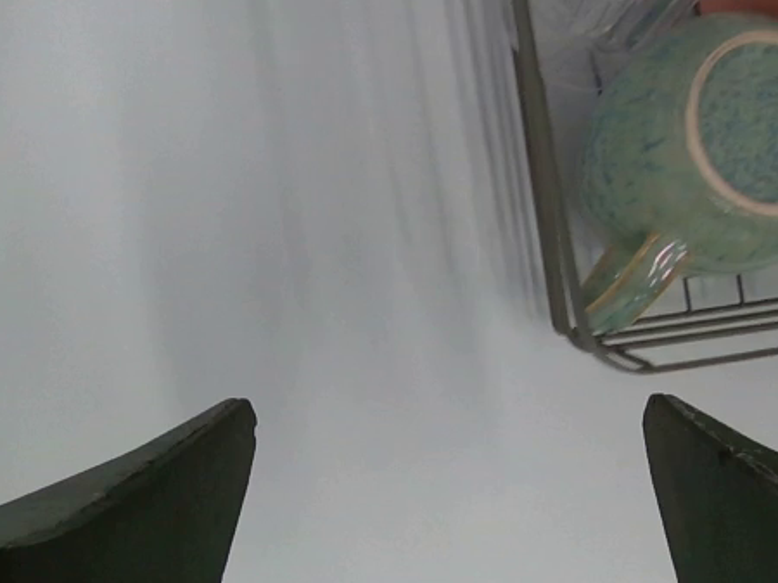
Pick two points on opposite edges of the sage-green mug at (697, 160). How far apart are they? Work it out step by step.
Actual span: about 9.7 cm
Edge pixels: (648, 46), (745, 270)
Apparent span = sqrt((745 - 648)^2 + (270 - 46)^2) = 244 px
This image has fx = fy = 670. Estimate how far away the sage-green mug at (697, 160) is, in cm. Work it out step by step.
Distance from the camera = focal length * actual span / apparent span = 670 * 9.7 / 244 = 26.6 cm
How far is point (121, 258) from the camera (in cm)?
31.4
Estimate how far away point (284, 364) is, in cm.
32.6
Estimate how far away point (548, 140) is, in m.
0.337
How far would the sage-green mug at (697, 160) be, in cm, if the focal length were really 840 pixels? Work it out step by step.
Distance from the camera = focal length * actual span / apparent span = 840 * 9.7 / 244 = 33.4 cm
